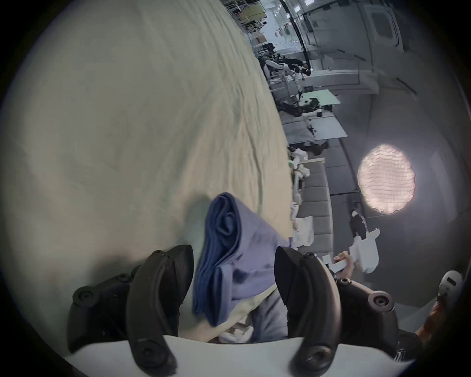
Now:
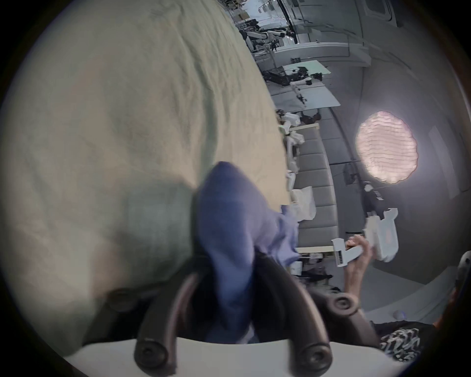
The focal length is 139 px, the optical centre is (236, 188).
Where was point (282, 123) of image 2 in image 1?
[292, 158]
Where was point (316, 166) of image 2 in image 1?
[318, 198]
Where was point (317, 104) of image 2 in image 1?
[325, 135]
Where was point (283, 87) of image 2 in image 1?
[295, 117]
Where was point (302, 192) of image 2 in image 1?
[303, 221]
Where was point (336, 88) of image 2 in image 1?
[345, 117]
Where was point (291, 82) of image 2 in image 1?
[303, 114]
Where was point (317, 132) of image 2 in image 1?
[322, 166]
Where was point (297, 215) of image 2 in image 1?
[297, 241]
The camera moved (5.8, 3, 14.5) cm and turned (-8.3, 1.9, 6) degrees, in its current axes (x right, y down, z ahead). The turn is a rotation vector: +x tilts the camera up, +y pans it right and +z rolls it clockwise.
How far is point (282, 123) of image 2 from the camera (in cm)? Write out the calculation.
Same point in image 1: (292, 158)
Lens distortion: too large to triangulate
Depth ≈ 100.8 cm
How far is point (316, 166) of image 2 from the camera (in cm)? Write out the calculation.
Same point in image 1: (318, 198)
Lens distortion: too large to triangulate
Depth ≈ 106.9 cm
